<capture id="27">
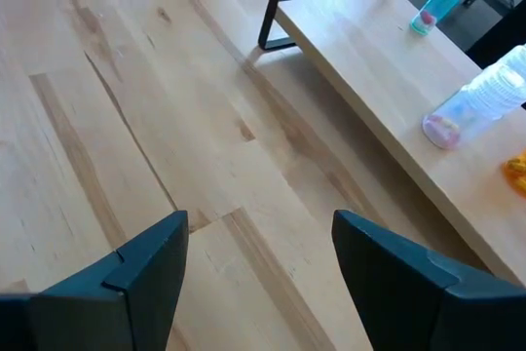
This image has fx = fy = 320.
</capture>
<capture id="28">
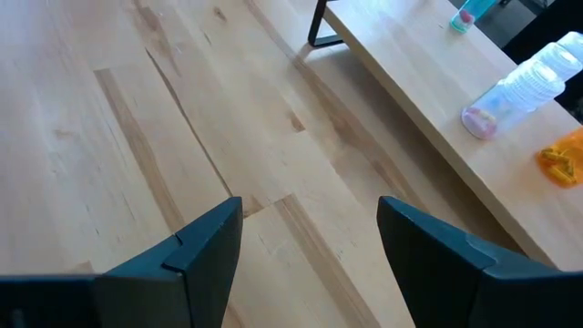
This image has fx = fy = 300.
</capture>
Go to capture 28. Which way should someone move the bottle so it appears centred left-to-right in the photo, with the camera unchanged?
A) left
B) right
A
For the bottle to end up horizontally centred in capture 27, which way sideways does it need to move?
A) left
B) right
A
